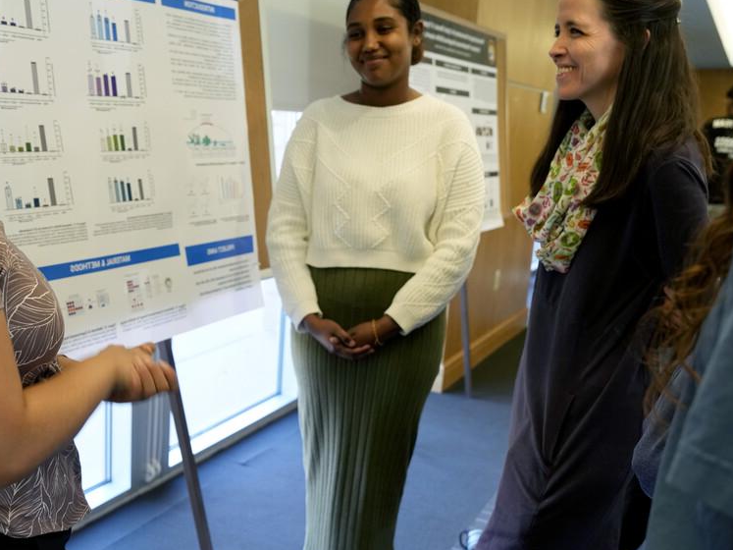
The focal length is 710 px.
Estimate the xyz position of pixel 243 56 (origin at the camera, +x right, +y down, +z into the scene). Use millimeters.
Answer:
(-334, -588, 1917)

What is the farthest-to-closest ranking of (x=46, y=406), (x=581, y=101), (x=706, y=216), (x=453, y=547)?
(x=453, y=547) > (x=581, y=101) > (x=706, y=216) > (x=46, y=406)

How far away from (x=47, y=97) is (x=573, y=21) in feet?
3.38

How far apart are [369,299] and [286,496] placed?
1236mm

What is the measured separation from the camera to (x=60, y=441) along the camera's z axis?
2.69 feet

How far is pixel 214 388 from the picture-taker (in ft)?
10.4

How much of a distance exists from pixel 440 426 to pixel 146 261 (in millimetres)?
2135

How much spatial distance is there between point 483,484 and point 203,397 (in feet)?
4.13

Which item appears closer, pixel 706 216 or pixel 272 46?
pixel 706 216

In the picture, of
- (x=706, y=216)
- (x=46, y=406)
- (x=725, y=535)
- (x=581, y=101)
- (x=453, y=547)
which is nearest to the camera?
(x=725, y=535)

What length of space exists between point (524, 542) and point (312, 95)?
2.21m

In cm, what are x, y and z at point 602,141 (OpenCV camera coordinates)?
(42, -24, 133)

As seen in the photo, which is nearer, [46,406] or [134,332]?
[46,406]

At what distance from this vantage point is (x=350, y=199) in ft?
5.83

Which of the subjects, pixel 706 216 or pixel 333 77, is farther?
pixel 333 77

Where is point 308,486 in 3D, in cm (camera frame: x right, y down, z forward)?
(-16, 58, 191)

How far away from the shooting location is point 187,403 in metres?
3.00

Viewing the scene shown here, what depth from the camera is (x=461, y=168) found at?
1.81 m

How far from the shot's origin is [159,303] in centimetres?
166

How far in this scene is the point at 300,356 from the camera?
6.08ft

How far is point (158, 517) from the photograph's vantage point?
97.4 inches

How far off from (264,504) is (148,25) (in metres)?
1.75

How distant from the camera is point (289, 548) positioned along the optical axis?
2.32 meters
